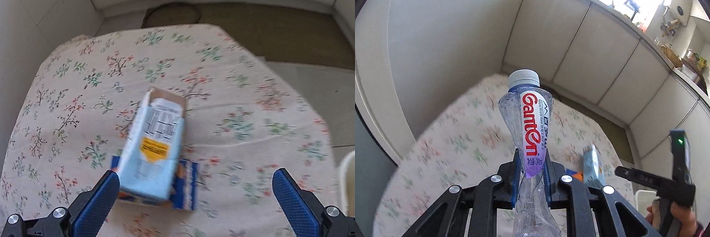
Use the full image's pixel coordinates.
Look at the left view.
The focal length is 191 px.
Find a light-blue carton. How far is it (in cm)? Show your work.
Pixel: (153, 149)
Opposite edges: (128, 136), (180, 150)
Size in pixels = sqrt((180 - 128)**2 + (150 - 136)**2) = 54 px
True size ~ 5.4 cm
Depth = focal length * true size / size in pixels = 191 * 5.4 / 54 = 19.1 cm
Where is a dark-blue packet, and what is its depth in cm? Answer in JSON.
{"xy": [186, 187], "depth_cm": 20.1}
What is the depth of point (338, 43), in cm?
62.3
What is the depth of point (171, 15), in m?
0.763
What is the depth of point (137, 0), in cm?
75.7
